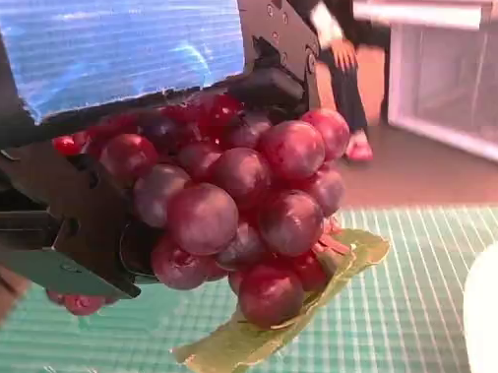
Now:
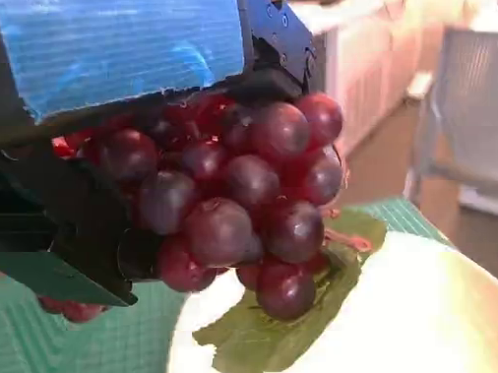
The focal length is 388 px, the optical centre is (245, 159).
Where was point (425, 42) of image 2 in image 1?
out of view
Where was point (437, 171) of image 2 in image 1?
out of view
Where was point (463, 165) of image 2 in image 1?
out of view
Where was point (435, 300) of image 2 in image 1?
out of view
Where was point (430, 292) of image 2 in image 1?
out of view
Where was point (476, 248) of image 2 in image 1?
out of view
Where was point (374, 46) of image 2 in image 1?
out of view
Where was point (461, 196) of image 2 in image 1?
out of view
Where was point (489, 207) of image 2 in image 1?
out of view
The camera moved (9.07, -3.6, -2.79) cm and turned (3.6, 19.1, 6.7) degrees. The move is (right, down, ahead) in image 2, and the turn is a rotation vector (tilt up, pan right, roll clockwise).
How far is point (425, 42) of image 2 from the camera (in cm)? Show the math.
Match in image 1: out of view, so can't triangulate
Depth ≈ 231.2 cm
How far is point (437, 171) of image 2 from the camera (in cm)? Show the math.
Match in image 1: out of view, so can't triangulate
Depth ≈ 112.9 cm
